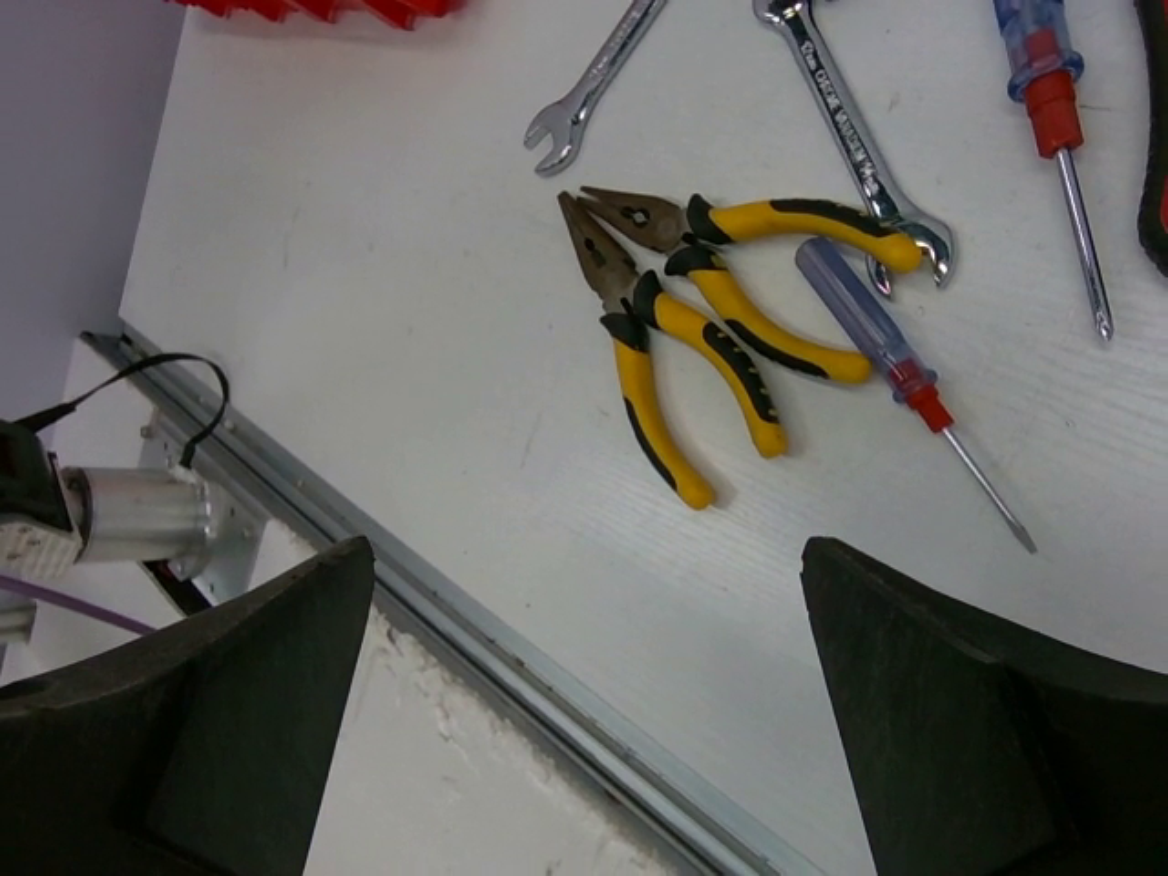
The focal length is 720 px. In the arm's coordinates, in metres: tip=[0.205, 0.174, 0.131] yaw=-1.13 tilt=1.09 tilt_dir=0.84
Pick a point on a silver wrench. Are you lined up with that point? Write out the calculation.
Silver wrench: pixel (886, 208)
Going straight down, the gripper lands at: (822, 541)
Offset right in the picture ≈ 0.032 m
Offset up in the picture ≈ 0.117 m
Picture right, in the arm's axes = (cos(yaw), sin(yaw)) = (cos(-1.13), sin(-1.13)) = (0.427, -0.904)
Picture up, in the arm's axes = (-sin(yaw), cos(yaw)) = (0.904, 0.427)
Move = offset right × picture right + offset up × picture up = 0.032 × (0.427, -0.904) + 0.117 × (0.904, 0.427) = (0.119, 0.021) m
New position = tip + move = (0.205, 0.174) + (0.119, 0.021) = (0.324, 0.195) m
Length of the move = √(0.119² + 0.021²) = 0.121 m
Lined up (within 0.02 m)? 0.121 ≥ 0.02, so no
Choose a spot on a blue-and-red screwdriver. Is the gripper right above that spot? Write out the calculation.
Blue-and-red screwdriver: pixel (1044, 62)
Going straight down, the gripper lands at: (822, 541)
Offset right in the picture ≈ 0.083 m
Offset up in the picture ≈ 0.144 m
Picture right, in the arm's axes = (cos(yaw), sin(yaw)) = (cos(-1.13), sin(-1.13)) = (0.427, -0.904)
Picture up, in the arm's axes = (-sin(yaw), cos(yaw)) = (0.904, 0.427)
Move = offset right × picture right + offset up × picture up = 0.083 × (0.427, -0.904) + 0.144 × (0.904, 0.427) = (0.166, -0.014) m
New position = tip + move = (0.205, 0.174) + (0.166, -0.014) = (0.371, 0.160) m
Length of the move = √(0.166² + (-0.014)²) = 0.167 m
Lined up (within 0.02 m)? 0.167 ≥ 0.02, so no
